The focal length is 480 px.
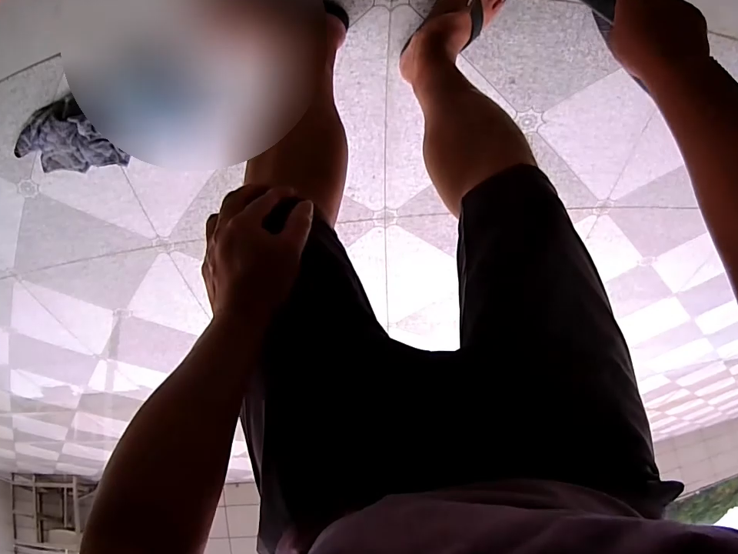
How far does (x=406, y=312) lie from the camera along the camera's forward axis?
5.311 feet

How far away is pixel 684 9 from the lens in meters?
0.308

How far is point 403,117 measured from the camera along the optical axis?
924 millimetres

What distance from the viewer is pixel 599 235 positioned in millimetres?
1323

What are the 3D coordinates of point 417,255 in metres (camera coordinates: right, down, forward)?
(0.135, -0.061, 1.334)

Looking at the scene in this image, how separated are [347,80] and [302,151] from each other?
364 mm

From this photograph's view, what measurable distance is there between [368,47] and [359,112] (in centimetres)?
15.2

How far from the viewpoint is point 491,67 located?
0.831 meters

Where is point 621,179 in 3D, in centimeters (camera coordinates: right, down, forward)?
(62.3, -26.1, 106.0)

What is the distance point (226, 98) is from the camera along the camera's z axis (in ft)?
3.075

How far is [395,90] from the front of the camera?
0.867 m

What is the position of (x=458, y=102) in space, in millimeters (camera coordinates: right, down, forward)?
(107, -231, 588)

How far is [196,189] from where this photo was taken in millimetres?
1044

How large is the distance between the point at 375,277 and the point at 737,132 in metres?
1.200

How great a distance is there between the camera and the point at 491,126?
556mm
